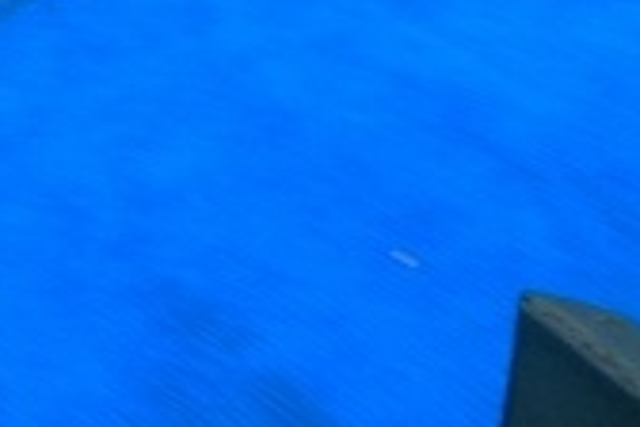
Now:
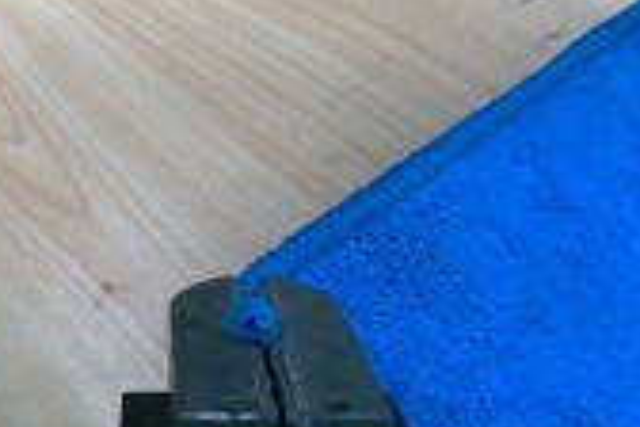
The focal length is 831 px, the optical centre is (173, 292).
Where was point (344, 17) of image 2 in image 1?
out of view
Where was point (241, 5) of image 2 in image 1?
out of view
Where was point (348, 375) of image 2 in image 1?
on the gripper
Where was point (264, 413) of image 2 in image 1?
on the gripper
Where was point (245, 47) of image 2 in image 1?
out of view
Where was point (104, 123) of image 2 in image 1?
out of view
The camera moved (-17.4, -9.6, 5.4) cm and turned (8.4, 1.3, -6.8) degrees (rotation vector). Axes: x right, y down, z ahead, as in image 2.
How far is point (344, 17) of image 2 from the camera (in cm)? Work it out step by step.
In image 1: out of view, so can't triangulate
Depth by eye ≈ 29.6 cm
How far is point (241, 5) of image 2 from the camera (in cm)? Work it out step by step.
In image 1: out of view, so can't triangulate
Depth by eye ≈ 30.4 cm
